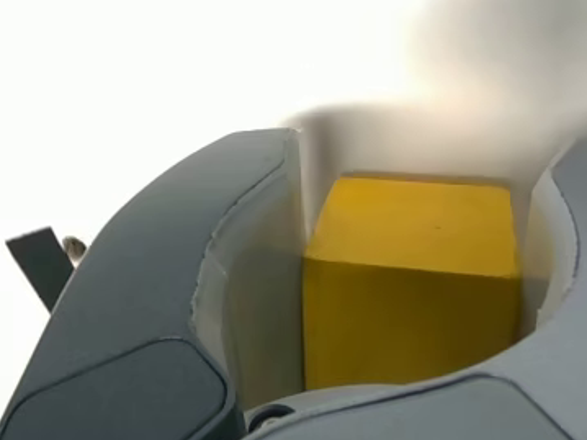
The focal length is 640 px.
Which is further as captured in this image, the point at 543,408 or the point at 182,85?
the point at 182,85

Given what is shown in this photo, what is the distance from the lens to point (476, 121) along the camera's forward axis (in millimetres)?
154

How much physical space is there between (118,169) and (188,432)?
0.432ft

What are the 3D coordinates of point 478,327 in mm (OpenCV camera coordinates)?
(34, 20, 118)

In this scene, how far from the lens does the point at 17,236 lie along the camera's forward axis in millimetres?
206

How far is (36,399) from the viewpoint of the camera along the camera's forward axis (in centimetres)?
7.1

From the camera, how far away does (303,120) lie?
165 mm

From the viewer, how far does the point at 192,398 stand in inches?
2.70

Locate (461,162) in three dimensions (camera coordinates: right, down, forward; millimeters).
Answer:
(42, -14, 160)

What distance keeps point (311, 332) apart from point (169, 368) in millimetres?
58

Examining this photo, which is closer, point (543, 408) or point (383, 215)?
point (543, 408)

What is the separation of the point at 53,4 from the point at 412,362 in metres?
0.130

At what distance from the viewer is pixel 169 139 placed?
0.177 meters

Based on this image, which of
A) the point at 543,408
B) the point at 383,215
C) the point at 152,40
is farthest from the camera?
the point at 152,40

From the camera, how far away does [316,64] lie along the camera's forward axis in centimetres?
15.8

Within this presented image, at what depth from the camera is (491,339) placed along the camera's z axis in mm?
118

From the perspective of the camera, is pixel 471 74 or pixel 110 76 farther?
pixel 110 76

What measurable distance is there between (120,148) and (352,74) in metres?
0.071

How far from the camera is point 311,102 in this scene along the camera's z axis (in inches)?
6.39

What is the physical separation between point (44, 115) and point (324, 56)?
0.085 meters

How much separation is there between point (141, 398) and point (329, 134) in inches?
4.23

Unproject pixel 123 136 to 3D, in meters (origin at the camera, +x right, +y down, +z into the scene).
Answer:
(-0.048, -0.024, 0.180)

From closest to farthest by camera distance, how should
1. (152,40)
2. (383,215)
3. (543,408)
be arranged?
(543,408), (383,215), (152,40)
